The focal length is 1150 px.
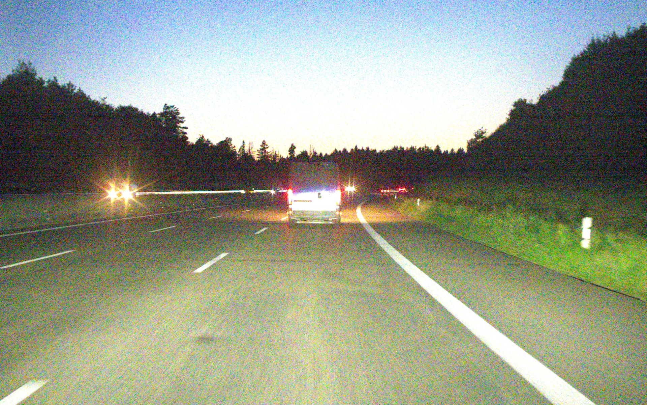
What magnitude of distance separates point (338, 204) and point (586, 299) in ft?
83.6

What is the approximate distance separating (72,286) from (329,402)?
33.6 feet

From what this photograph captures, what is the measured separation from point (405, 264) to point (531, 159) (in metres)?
49.6

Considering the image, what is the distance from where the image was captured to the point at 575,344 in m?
11.9

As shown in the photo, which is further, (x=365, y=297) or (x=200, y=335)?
(x=365, y=297)

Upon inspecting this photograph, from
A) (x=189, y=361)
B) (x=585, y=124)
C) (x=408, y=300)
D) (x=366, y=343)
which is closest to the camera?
(x=189, y=361)

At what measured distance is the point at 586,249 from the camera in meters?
23.2

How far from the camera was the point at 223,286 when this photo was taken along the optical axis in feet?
60.2

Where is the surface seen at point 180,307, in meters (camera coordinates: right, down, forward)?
(-1.82, 1.41, 14.94)

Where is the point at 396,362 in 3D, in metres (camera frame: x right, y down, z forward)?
(0.69, 1.47, 10.47)

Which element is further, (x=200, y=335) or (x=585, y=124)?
(x=585, y=124)

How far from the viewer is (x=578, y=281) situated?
20.4 meters

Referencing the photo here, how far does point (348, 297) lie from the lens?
659 inches

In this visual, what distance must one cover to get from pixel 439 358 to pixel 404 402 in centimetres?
236

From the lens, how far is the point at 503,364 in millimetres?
10432

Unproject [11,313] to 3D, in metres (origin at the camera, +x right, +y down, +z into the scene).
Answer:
(-3.73, 1.38, 13.90)

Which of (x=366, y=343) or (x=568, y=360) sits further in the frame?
(x=366, y=343)

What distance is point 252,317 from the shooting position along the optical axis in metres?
14.0

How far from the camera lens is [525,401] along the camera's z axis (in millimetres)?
8581

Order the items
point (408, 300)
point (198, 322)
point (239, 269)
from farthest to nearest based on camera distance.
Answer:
point (239, 269)
point (408, 300)
point (198, 322)

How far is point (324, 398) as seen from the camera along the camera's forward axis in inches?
339

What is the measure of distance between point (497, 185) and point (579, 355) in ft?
185

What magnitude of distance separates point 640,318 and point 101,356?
23.5 feet
